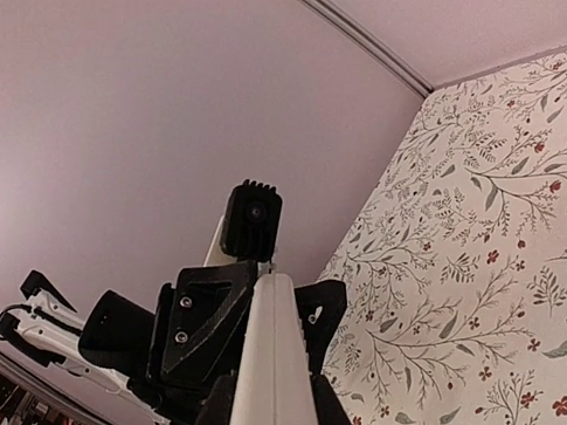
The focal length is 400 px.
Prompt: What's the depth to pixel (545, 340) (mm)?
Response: 286

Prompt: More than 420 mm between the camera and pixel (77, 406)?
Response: yes

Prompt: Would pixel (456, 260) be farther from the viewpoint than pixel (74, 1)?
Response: no

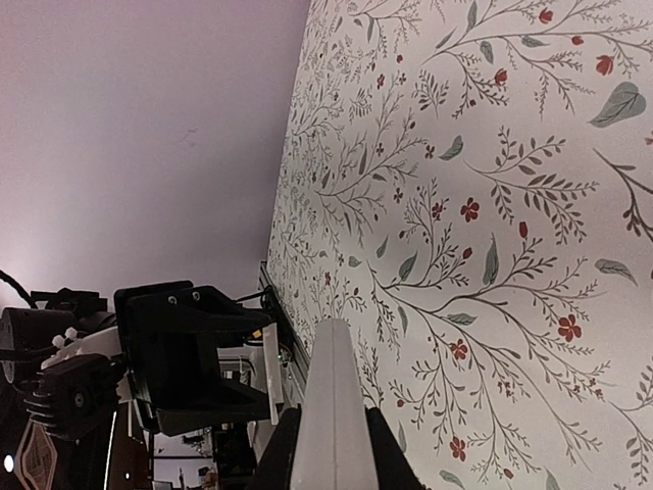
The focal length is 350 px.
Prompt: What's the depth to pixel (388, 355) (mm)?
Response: 304

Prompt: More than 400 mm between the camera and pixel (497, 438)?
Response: no

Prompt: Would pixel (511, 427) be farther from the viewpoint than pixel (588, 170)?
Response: yes

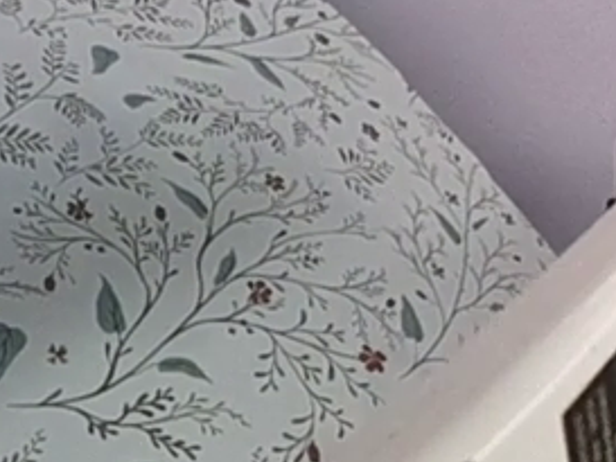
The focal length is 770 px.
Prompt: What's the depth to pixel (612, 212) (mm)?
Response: 121

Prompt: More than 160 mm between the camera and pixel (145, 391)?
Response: yes

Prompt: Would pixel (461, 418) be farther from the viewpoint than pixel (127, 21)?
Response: no

